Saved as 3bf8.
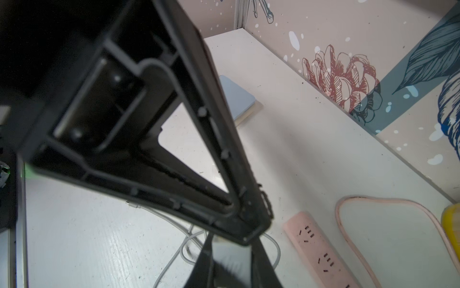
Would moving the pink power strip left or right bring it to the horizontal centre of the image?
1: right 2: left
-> 2
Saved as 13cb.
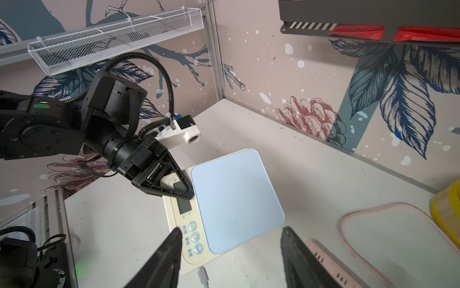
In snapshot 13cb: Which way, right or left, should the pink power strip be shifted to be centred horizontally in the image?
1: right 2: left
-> 2
